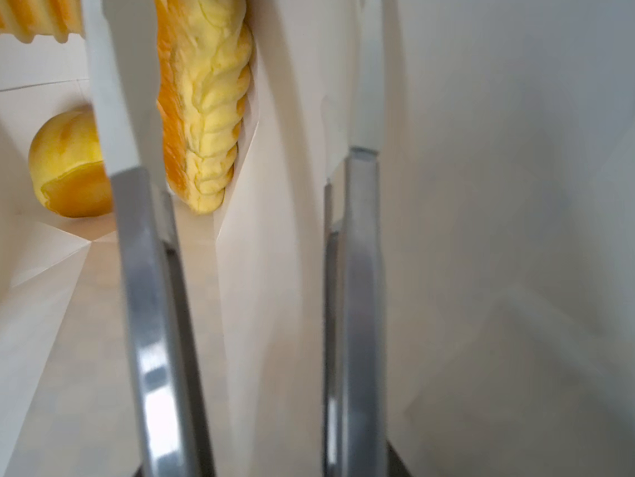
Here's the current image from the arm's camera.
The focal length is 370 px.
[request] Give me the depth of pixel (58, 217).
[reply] 9.5 in, roughly.
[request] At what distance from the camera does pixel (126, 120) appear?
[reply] Roughly 2.6 in from the viewpoint.
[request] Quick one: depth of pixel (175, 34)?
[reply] The camera is 5.9 in from pixel (175, 34).
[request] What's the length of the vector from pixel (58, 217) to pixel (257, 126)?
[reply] 6.6 in or so.
